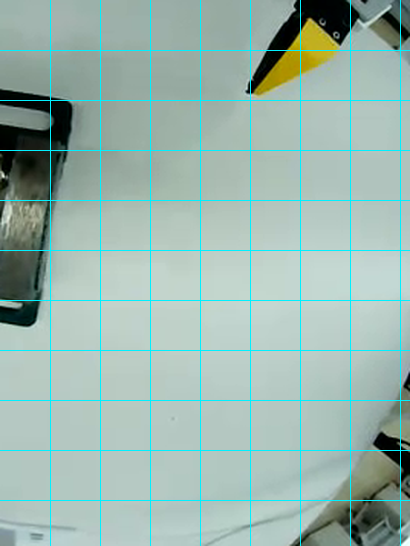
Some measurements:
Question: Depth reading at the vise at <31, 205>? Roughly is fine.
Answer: about 124 mm

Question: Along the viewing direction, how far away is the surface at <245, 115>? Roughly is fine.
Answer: about 201 mm

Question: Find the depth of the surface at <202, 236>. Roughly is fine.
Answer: about 209 mm

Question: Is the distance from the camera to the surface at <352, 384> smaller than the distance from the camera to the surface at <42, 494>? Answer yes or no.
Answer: no

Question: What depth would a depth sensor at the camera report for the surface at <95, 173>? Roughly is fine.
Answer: about 171 mm

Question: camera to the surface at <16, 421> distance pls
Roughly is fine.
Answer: about 192 mm

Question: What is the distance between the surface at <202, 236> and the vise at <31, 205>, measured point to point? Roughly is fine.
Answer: about 113 mm

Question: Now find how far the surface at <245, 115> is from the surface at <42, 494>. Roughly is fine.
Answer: about 356 mm

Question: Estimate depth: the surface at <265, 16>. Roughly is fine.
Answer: about 189 mm

